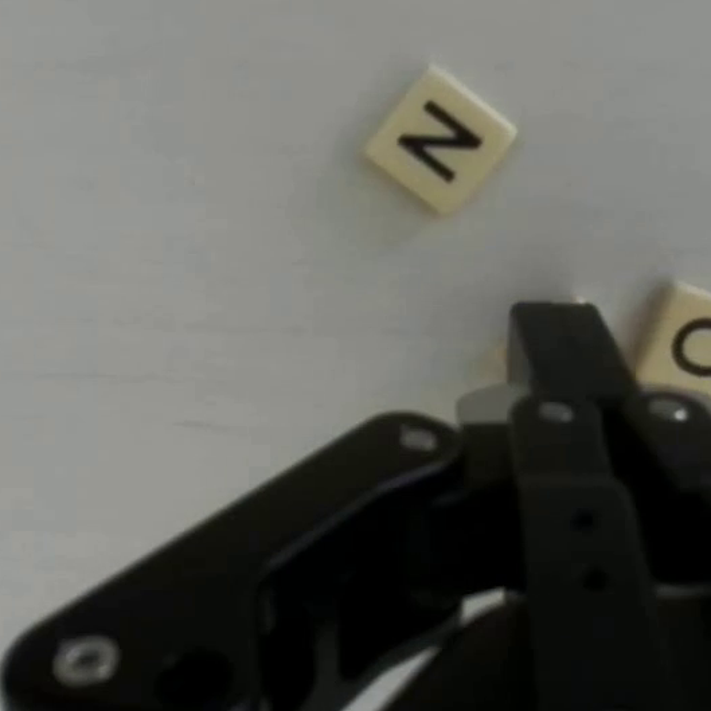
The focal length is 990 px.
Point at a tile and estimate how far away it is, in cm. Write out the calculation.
Location: (440, 141)
Edges: (396, 107), (487, 177)
Size in the image = sqrt((487 - 396)**2 + (177 - 107)**2) = 115 px
Physical size ~ 1.9 cm
Depth = focal length * physical size / size in the image = 990 * 1.9 / 115 = 16.4 cm
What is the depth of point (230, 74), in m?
0.163
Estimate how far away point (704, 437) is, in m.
0.122
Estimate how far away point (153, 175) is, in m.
0.168
